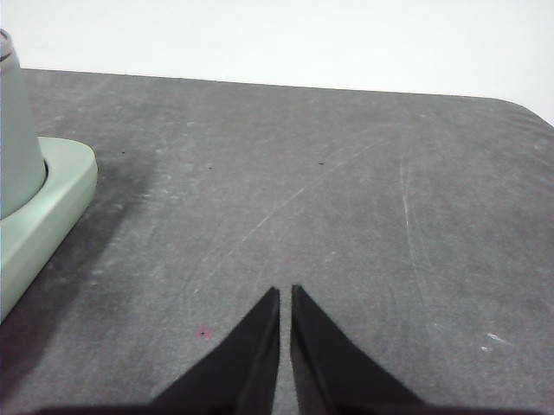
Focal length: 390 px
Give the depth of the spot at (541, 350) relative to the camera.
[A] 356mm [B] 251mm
B
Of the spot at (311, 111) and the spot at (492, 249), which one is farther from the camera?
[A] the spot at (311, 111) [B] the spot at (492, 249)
A
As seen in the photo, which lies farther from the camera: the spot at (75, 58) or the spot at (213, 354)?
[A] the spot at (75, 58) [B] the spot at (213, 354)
A
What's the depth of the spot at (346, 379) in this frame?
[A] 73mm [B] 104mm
A
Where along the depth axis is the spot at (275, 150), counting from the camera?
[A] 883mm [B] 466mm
B
